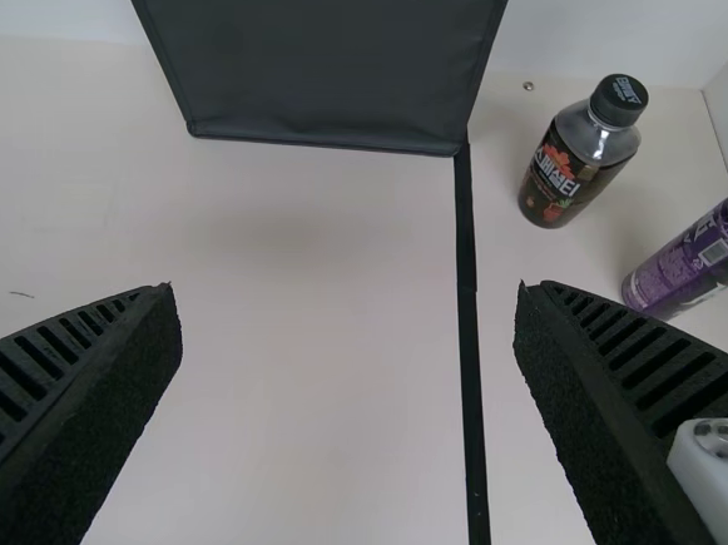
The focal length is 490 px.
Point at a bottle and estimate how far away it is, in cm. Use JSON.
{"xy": [592, 139], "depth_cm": 40.2}
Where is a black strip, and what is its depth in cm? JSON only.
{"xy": [464, 209], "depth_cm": 51.5}
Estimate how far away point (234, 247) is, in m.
0.48
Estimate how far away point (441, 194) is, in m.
0.52
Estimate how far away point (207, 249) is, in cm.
47.3
